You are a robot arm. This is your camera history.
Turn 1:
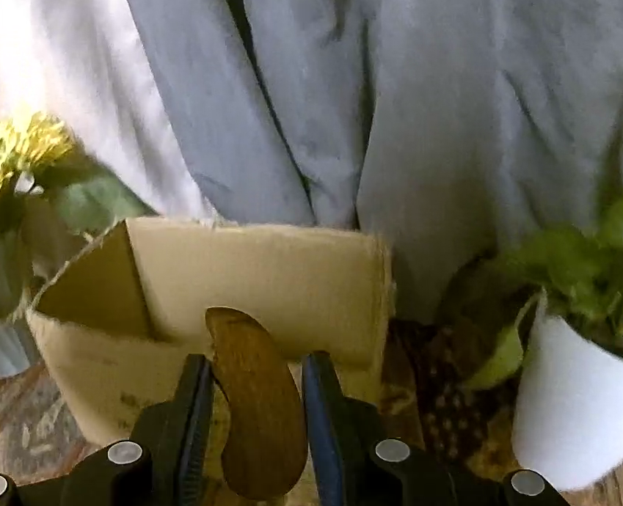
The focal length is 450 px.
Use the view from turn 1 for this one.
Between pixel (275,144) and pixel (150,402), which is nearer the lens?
Pixel (150,402)
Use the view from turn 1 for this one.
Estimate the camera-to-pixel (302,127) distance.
36.8 centimeters
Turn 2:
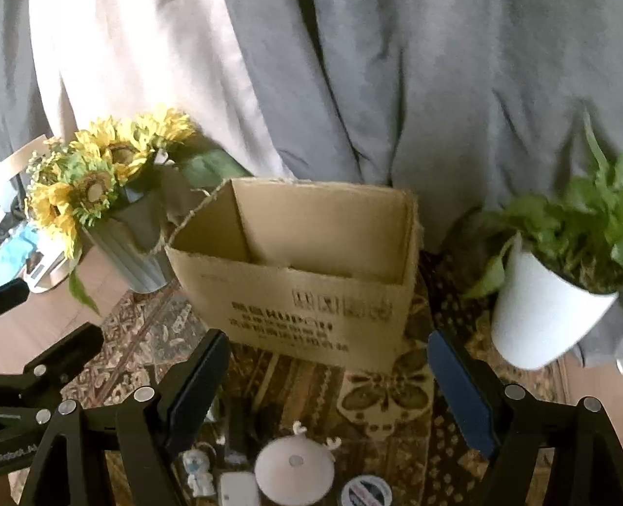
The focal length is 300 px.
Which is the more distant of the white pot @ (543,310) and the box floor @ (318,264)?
The box floor
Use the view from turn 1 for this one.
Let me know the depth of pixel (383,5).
26.4 centimeters
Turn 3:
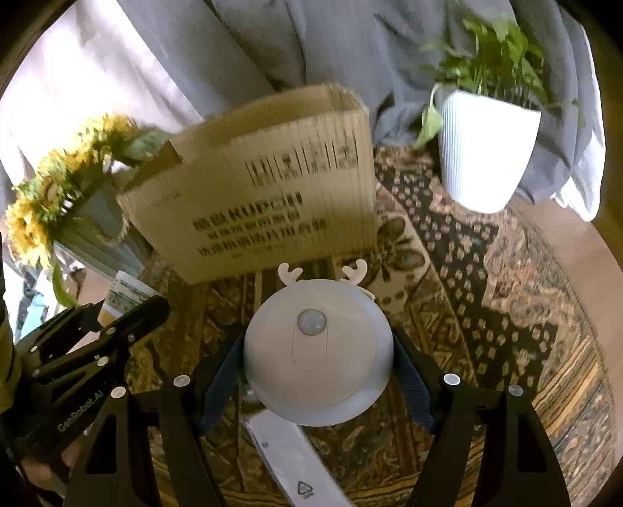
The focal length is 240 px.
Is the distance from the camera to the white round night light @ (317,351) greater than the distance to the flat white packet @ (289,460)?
Nope
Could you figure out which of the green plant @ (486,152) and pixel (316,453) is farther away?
The green plant @ (486,152)
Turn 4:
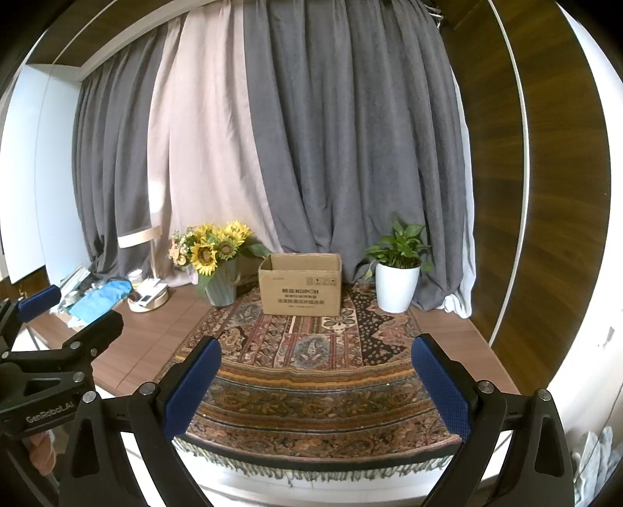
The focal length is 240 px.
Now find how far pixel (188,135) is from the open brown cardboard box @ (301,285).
67.3 centimeters
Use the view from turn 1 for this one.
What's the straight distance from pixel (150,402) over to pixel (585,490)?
35.1 centimeters
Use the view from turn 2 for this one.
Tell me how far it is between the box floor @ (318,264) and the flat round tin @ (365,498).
30.7 centimeters
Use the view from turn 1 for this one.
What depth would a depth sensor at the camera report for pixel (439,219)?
35.1 centimeters
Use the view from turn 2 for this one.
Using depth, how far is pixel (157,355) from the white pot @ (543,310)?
45.2 centimeters
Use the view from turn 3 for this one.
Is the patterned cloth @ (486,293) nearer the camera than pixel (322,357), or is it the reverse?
Pixel (322,357)
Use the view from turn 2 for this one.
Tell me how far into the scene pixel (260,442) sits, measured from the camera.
25.0 centimeters
